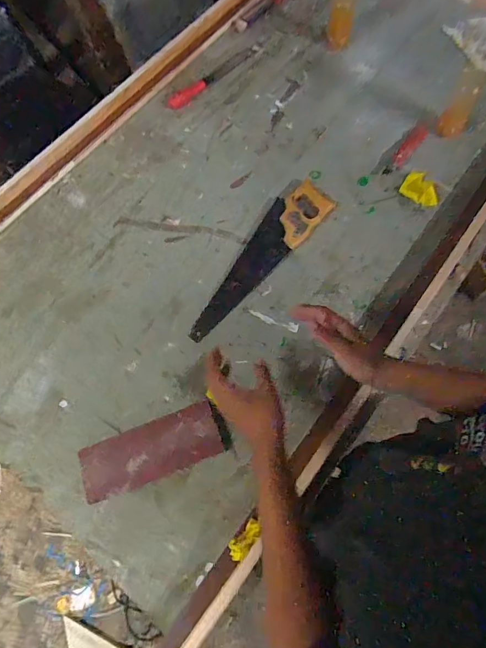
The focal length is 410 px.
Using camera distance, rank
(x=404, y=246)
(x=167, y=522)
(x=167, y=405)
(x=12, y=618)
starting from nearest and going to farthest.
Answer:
(x=167, y=522)
(x=167, y=405)
(x=404, y=246)
(x=12, y=618)

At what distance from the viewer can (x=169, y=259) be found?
86.1 centimetres

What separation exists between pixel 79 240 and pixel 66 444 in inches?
16.93

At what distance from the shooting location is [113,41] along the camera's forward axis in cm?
205.0

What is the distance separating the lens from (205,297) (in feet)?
2.669

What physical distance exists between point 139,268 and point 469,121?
80.4 cm

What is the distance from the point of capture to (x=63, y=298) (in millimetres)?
841

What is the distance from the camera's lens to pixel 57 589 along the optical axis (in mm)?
1385

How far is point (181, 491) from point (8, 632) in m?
1.191

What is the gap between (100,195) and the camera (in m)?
0.930

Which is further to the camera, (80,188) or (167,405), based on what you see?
(80,188)

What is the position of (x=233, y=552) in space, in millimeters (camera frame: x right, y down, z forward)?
(-14, 336, 591)

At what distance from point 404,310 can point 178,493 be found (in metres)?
0.524

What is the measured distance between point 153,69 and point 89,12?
1.232 meters

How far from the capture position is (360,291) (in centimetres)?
79.5

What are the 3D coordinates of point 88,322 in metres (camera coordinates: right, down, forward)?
(-0.309, -0.002, 0.819)

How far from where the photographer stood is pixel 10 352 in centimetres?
80.4

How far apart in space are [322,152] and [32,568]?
163.1 centimetres

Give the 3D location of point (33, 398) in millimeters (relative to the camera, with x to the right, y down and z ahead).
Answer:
(-387, 137, 759)

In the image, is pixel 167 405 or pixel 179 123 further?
pixel 179 123

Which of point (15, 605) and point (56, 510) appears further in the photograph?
point (15, 605)

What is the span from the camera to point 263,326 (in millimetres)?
776

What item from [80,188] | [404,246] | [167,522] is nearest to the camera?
[167,522]
